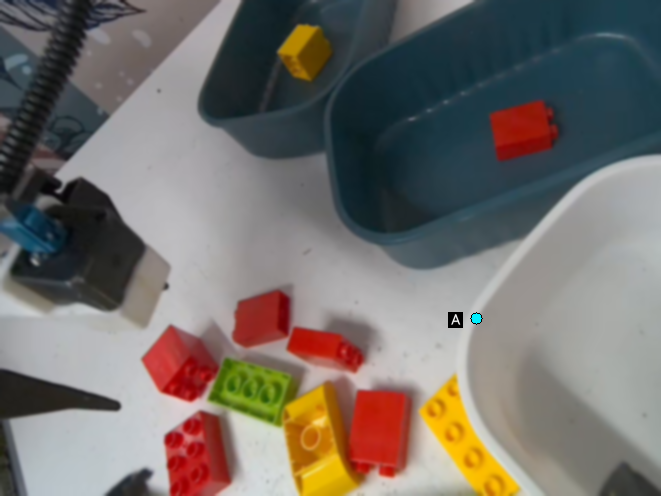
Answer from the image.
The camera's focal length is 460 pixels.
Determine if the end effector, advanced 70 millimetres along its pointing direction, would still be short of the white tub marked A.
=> yes
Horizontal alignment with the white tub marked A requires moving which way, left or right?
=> right
